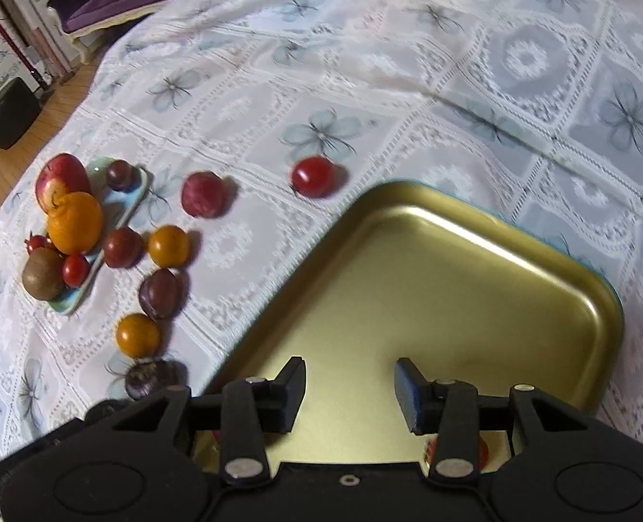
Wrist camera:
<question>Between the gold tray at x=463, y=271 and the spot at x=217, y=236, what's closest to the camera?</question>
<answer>The gold tray at x=463, y=271.</answer>
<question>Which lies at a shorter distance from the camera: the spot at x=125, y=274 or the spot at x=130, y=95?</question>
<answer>The spot at x=125, y=274.</answer>
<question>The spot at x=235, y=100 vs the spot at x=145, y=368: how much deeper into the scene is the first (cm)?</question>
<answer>14.2 centimetres.</answer>
